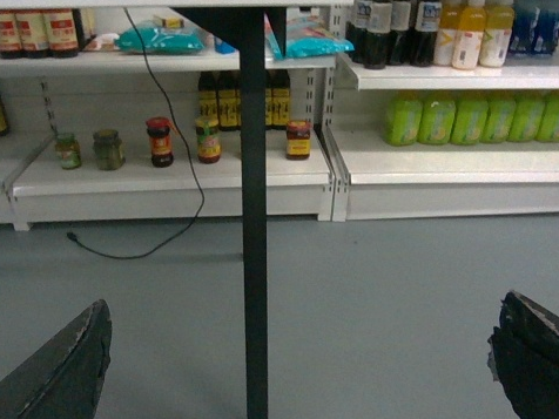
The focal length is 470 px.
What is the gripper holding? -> Nothing that can be seen
Distance of the surface at (190, 123) from the lens? Round it. -> 1.6 metres
distance camera the surface at (540, 38)
Round it. -> 1.5 metres
Given the surface at (31, 48) and the surface at (513, 163), return the one closer to the camera. -> the surface at (31, 48)
Need to know the nearer one: the dark table leg at pixel (253, 232) or the surface at (485, 98). -> the dark table leg at pixel (253, 232)
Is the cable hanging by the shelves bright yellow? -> No, the cable hanging by the shelves is black.
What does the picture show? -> White shelves stocked with jars, bottles and packets stand behind a dark upright post and a grey floor, with dark gripper fingers at the lower edges.
